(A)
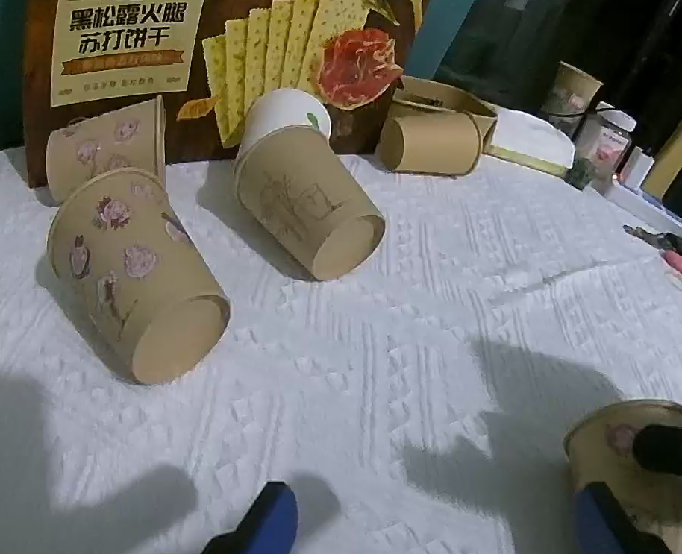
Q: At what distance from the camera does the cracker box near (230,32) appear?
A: 304 mm
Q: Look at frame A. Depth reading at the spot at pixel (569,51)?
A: 1082 mm
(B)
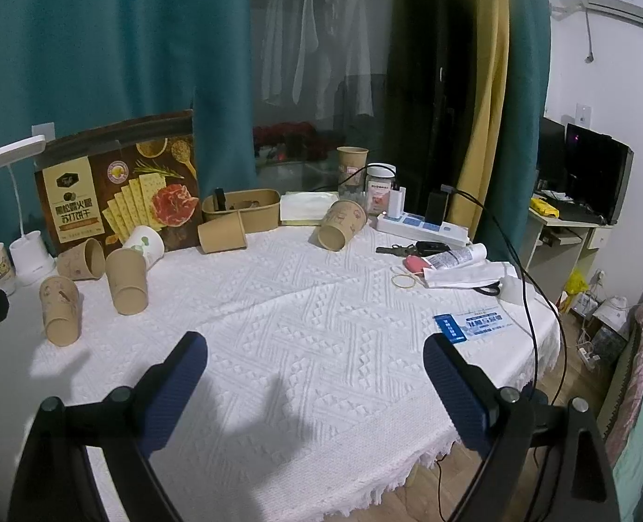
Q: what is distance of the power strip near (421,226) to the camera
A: 563 mm
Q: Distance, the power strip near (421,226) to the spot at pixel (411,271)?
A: 139 mm
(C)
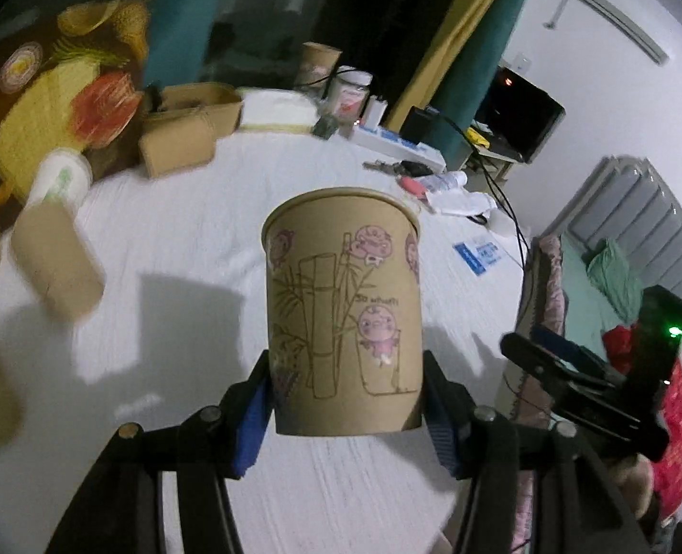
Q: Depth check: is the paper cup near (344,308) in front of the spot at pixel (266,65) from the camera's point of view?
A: yes
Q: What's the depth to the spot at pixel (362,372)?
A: 83 mm
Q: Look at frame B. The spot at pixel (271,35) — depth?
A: 822 mm
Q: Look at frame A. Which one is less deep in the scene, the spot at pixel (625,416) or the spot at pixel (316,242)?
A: the spot at pixel (625,416)
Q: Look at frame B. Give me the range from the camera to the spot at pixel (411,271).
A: 469 mm
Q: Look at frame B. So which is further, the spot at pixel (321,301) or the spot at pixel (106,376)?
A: the spot at pixel (321,301)
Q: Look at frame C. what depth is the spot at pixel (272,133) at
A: 411 mm
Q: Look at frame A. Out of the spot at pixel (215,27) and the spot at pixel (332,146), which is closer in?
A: the spot at pixel (215,27)
